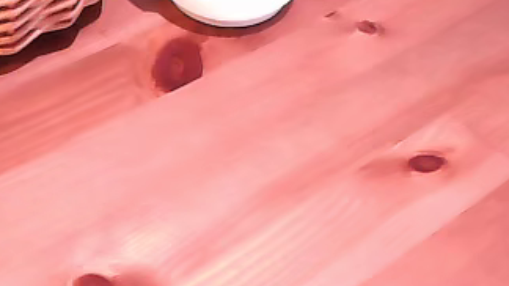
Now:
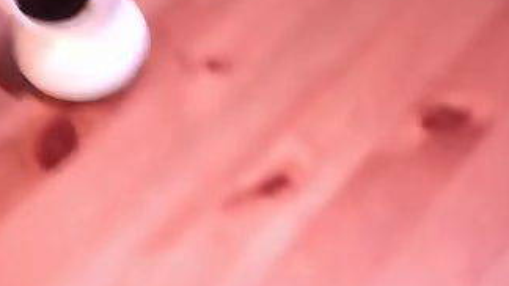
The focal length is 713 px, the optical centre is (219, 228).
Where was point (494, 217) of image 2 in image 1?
out of view
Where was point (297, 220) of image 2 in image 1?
[451, 205]
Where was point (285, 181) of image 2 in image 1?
[440, 161]
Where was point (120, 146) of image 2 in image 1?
[250, 84]
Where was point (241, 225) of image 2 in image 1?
[382, 195]
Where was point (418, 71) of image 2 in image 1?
out of view
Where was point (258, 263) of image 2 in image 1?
[399, 240]
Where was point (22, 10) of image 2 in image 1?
out of view
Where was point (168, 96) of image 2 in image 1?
[314, 47]
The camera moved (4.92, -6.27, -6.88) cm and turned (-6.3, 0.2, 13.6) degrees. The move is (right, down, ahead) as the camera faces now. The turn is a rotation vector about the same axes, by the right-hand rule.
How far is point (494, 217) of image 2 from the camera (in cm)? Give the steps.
In image 1: out of view, so can't triangulate
Depth ≈ 36.6 cm
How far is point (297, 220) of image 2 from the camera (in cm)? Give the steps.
In image 1: (451, 205)
Lens distortion: small
Corrected for the turn = (451, 205) rotated by (6.3, -0.2, -13.6) degrees = (430, 72)
Shift in y = 72 − 220 = -148 px
Pixels from centre = 72 − 228 = -156 px
Depth = (focal length × move down − pixels from centre × move ahead) ÷ shift = (713 × (-6.27) − (-156) × (-6.88)) ÷ (-148) = (-4470.51 − 1073.28) ÷ (-148) = -5543.79 ÷ (-148) = 37.5 cm
